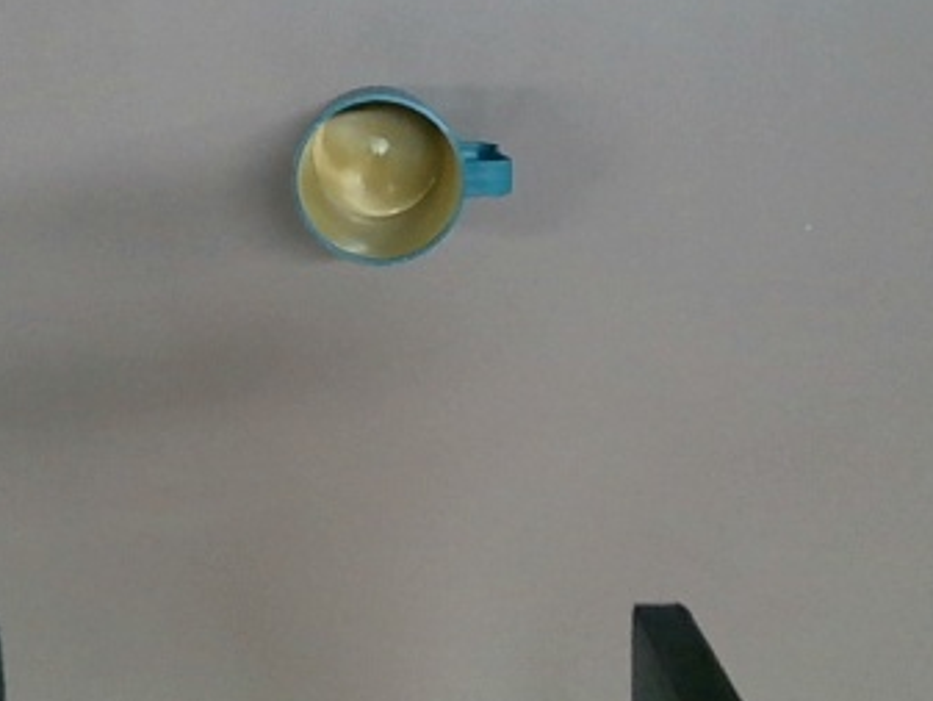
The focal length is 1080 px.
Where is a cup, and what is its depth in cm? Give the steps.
Location: (386, 175)
Edges: (305, 134), (454, 224)
Size in the image = sqrt((454 - 305)^2 + (224 - 134)^2) = 174 px
Real size: about 9.9 cm
Distance from the camera = focal length * real size / size in the image = 1080 * 9.9 / 174 = 61.4 cm
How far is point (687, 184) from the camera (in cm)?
60.4
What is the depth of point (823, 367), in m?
0.63
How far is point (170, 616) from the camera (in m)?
0.67
